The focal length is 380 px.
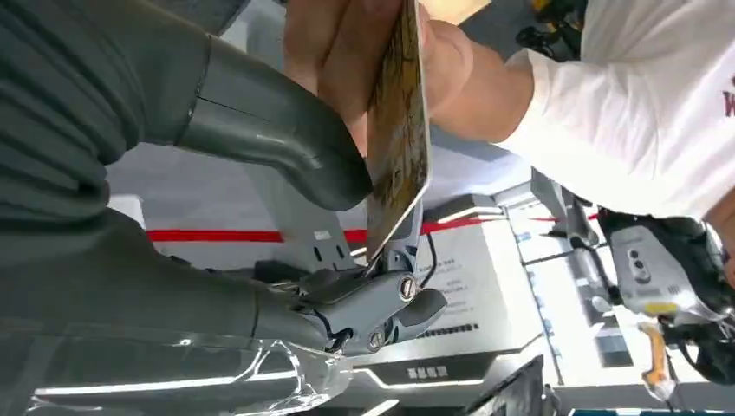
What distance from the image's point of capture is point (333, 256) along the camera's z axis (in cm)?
121.1

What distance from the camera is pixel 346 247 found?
4.129ft
